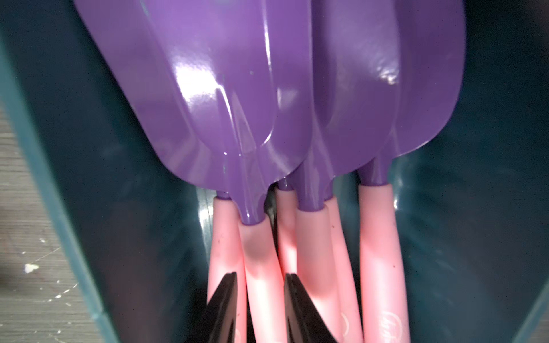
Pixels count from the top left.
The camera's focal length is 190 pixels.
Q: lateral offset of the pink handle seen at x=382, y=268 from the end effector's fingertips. right 6.3 cm
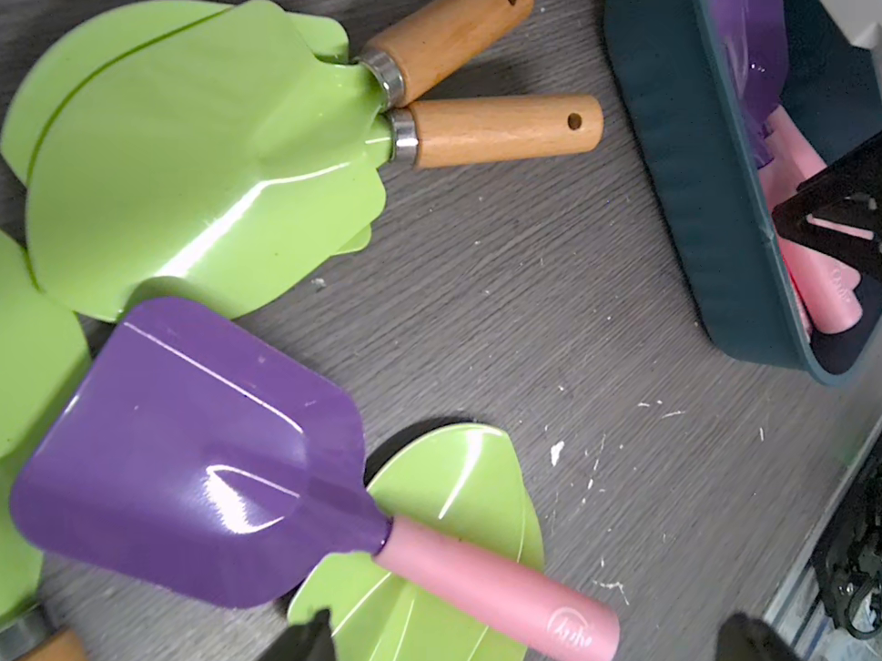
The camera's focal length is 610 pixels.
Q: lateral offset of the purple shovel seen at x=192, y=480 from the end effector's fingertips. left 9.2 cm
